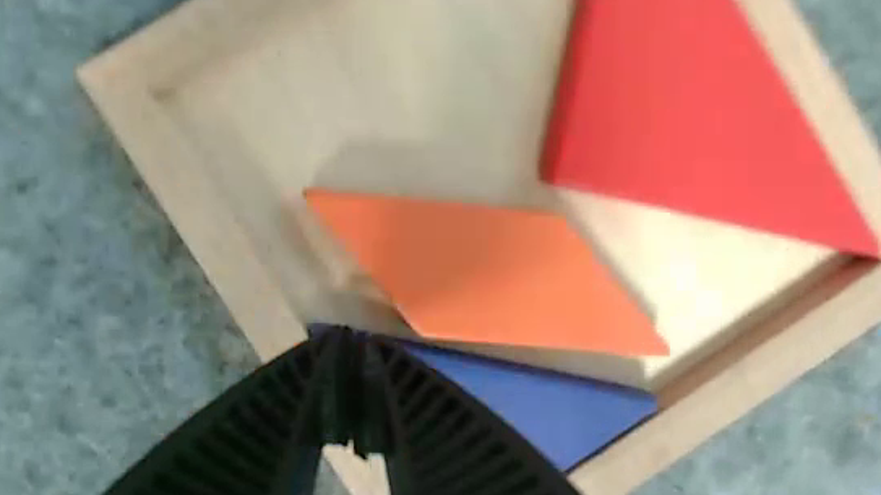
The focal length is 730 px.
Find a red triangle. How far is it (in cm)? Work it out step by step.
Position in the image: (679, 116)
Opposite edges: (541, 168), (757, 39)
Span in pixels = sqrt((757 - 541)^2 + (168 - 39)^2) = 252 px
Actual span: about 4.7 cm
Depth = focal length * actual span / span in pixels = 730 * 4.7 / 252 = 13.6 cm
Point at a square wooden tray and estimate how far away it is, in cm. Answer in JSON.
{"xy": [382, 54], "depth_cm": 13.9}
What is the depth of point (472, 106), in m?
0.141
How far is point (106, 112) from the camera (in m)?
0.128
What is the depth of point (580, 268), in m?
0.137
